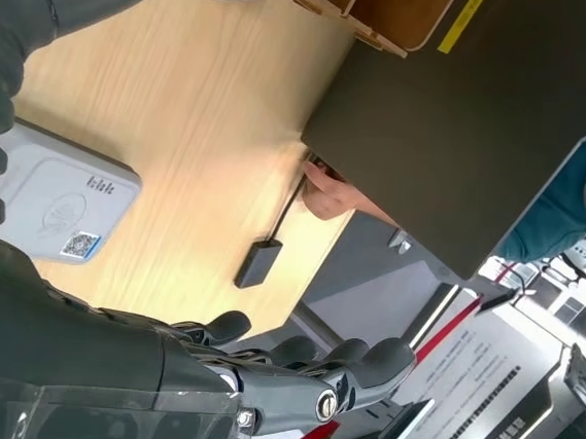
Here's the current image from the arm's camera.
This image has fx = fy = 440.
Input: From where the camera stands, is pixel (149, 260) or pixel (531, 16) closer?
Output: Pixel (531, 16).
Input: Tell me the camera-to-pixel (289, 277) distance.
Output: 723 millimeters.
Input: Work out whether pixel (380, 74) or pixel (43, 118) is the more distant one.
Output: Pixel (380, 74).
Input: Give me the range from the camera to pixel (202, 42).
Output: 355 millimeters.
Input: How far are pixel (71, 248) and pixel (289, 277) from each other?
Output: 419 millimeters.
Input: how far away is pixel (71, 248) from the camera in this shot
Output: 345 millimeters.
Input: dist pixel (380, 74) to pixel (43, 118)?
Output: 300 millimeters.
